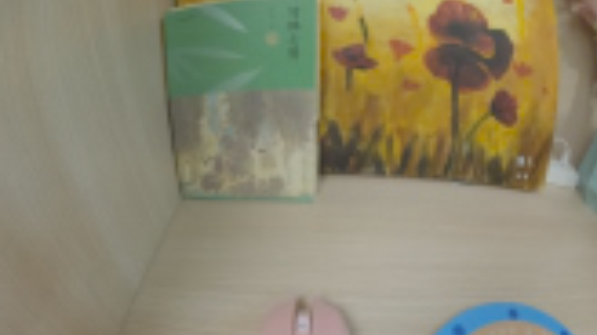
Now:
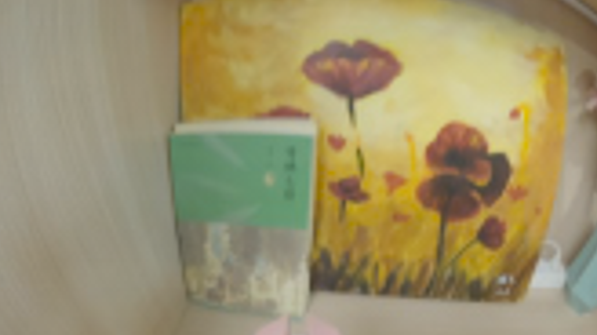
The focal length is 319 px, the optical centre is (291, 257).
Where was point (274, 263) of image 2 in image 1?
[280, 131]
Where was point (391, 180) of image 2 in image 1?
[397, 47]
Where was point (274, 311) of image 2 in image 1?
[281, 192]
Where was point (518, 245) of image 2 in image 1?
[532, 124]
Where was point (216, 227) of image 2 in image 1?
[213, 98]
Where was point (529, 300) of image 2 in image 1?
[547, 193]
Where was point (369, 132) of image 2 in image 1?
[370, 4]
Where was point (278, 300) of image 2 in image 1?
[285, 177]
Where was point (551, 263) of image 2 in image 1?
[562, 162]
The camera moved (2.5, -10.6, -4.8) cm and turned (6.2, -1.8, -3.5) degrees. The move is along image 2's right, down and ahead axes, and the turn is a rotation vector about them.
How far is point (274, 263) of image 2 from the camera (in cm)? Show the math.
Match in image 1: (280, 131)
Lens distortion: too large to triangulate
Estimated depth ≈ 38.4 cm
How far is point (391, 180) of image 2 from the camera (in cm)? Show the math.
Match in image 1: (397, 47)
Lens distortion: too large to triangulate
Estimated depth ≈ 35.3 cm
